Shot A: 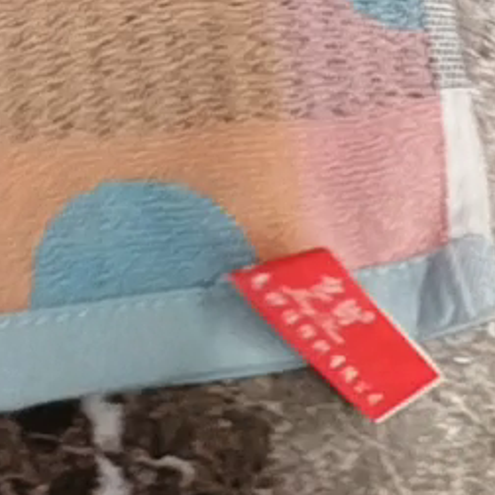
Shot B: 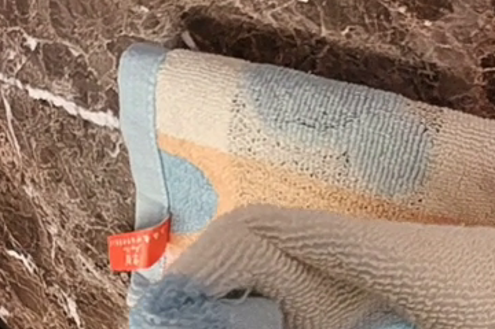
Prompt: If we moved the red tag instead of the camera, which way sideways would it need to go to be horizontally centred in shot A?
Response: Left.

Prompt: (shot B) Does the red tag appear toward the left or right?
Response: Left.

